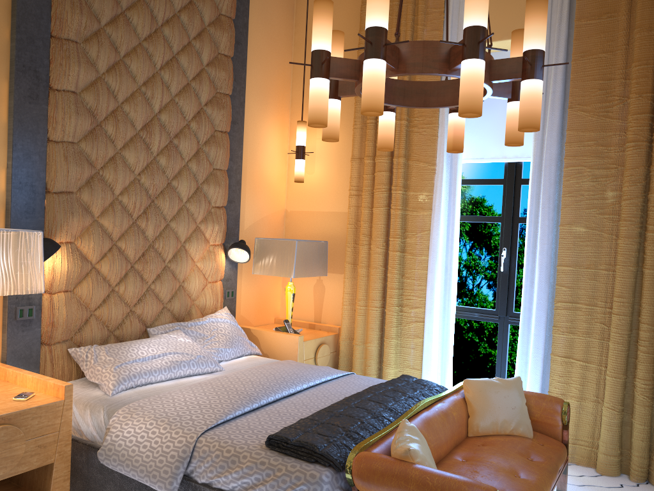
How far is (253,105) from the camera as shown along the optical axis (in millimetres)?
4821

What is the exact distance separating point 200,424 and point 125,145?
1931 millimetres

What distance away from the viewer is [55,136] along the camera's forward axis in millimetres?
3247

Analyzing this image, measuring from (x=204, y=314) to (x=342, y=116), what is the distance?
6.83 ft

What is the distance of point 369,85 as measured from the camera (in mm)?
2130

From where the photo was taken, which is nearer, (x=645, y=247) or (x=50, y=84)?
(x=50, y=84)

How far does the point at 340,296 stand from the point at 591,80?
256 centimetres

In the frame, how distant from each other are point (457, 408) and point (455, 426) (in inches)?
5.6

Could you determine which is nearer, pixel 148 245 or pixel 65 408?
pixel 65 408

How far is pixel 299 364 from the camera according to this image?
12.7 ft

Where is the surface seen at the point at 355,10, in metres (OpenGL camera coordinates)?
(0.25, 2.13, -4.90)

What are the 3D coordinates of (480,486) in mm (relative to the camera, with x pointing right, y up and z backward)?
(551, -822, -2032)

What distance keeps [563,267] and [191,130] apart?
2.81 metres

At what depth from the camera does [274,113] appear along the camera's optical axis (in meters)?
5.07

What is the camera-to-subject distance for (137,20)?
144 inches

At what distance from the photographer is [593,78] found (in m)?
3.78

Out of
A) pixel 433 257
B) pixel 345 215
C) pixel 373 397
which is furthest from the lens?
pixel 345 215

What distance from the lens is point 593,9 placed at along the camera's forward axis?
378 cm

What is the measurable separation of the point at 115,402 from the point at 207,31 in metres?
2.73

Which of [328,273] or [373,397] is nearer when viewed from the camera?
[373,397]

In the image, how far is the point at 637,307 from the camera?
12.0 ft

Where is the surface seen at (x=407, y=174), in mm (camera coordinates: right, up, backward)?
(637, 661, -4501)

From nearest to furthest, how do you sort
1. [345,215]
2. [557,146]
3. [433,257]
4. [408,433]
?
[408,433] → [557,146] → [433,257] → [345,215]
